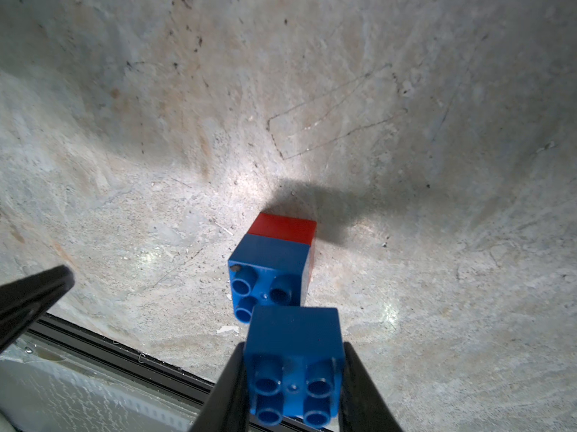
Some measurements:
By my estimate, point <182, 243> is 0.158 metres from the camera.
The vector from point <131, 233> to point <157, 361> has a length of 0.145 metres.
The picture puts point <131, 233> at a depth of 0.165 metres.
The depth of point <157, 361> exceeds that of point <277, 54> by 0.142 metres.
Between point <113, 123> and point <67, 220>, the one more in the foreground is point <113, 123>.
Seen from the camera, point <492, 224> lies at a depth of 0.112 metres.
The straight-line distance between point <277, 54> and point <182, 243> is 0.115 metres.
